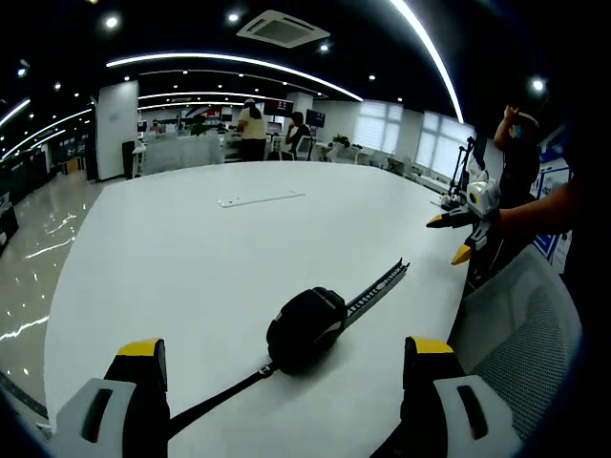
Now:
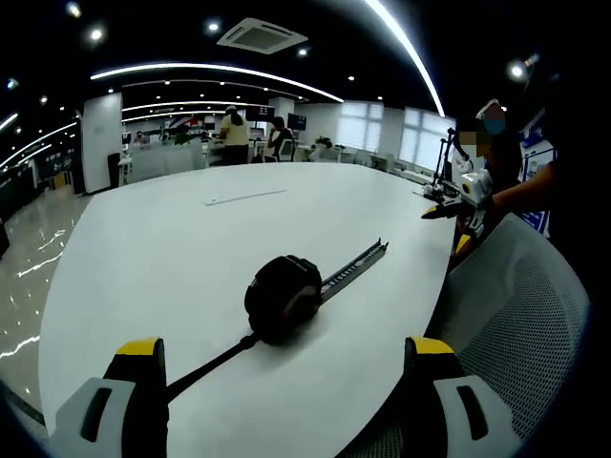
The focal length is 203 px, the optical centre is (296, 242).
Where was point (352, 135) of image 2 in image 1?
[370, 136]
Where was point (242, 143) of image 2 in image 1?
[259, 137]
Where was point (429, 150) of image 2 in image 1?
[446, 156]
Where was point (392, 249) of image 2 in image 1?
[412, 269]
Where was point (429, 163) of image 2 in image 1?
[445, 170]
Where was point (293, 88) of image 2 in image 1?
[313, 83]
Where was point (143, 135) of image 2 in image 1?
[159, 124]
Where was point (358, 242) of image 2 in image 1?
[377, 260]
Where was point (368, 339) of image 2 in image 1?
[385, 368]
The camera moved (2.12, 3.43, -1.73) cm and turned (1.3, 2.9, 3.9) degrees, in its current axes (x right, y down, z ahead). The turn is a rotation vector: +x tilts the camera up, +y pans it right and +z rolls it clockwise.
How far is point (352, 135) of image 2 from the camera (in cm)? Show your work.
In image 1: (370, 136)
Lens distortion: too large to triangulate
Depth by eye ≈ 580.6 cm
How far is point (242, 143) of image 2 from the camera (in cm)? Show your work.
In image 1: (259, 137)
Lens distortion: too large to triangulate
Depth by eye ≈ 300.4 cm
